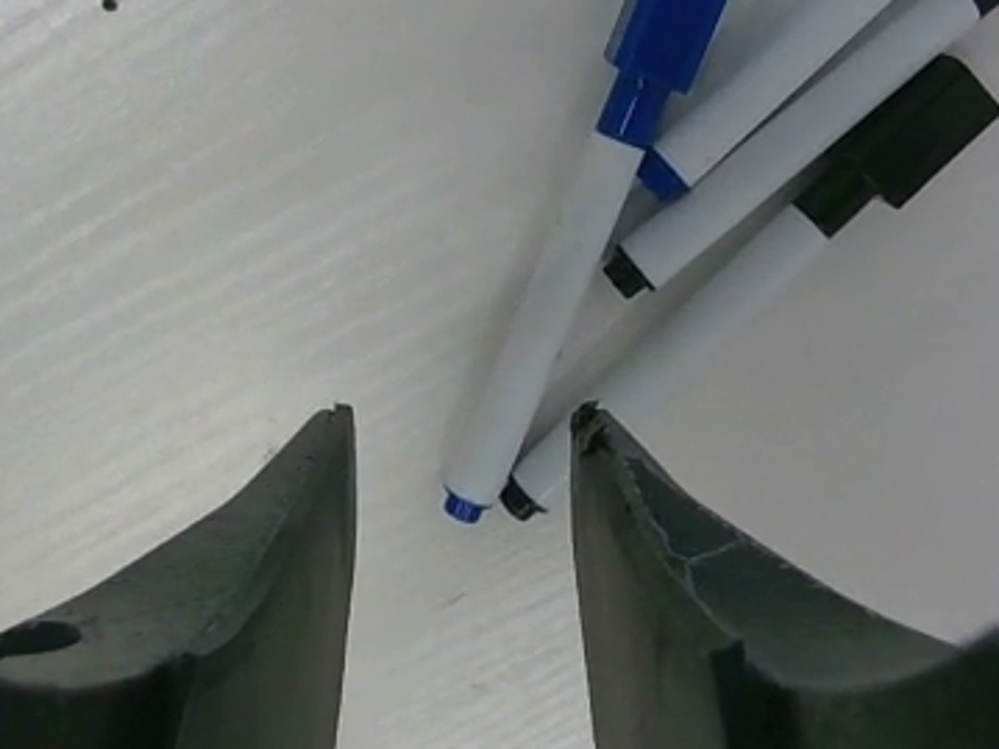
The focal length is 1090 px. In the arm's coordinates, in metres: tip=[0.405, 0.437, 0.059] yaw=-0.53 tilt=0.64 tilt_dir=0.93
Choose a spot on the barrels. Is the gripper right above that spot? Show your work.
Barrels: at (552, 313)
Going straight down, the gripper lands at: (448, 342)
Error right in the picture ~ 0.018 m
Error up in the picture ~ 0.006 m
Picture right, in the arm's axes = (cos(yaw), sin(yaw)) = (cos(-0.53), sin(-0.53)) = (0.863, -0.506)
Picture up, in the arm's axes = (-sin(yaw), cos(yaw)) = (0.506, 0.863)
Move = error right * picture right + error up * picture up = 0.018 * (0.863, -0.506) + 0.006 * (0.506, 0.863) = (0.019, -0.004) m
Target = tip + move = (0.405, 0.437) + (0.019, -0.004) = (0.424, 0.433) m
Length of the move = sqrt(0.019**2 + (-0.004)**2) = 0.019 m
Lined up (within 0.02 m)? 0.019 < 0.02, so yes
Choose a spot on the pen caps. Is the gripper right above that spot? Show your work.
Pen caps: at (677, 1)
Going straight down, the gripper lands at: (448, 342)
Error right in the picture ~ 0.034 m
Error up in the picture ~ 0.056 m
Picture right, in the arm's axes = (cos(yaw), sin(yaw)) = (cos(-0.53), sin(-0.53)) = (0.863, -0.506)
Picture up, in the arm's axes = (-sin(yaw), cos(yaw)) = (0.506, 0.863)
Move = error right * picture right + error up * picture up = 0.034 * (0.863, -0.506) + 0.056 * (0.506, 0.863) = (0.058, 0.031) m
Target = tip + move = (0.405, 0.437) + (0.058, 0.031) = (0.463, 0.468) m
Length of the move = sqrt(0.058**2 + 0.031**2) = 0.066 m
Lined up (within 0.02 m)? 0.066 >= 0.02, so no
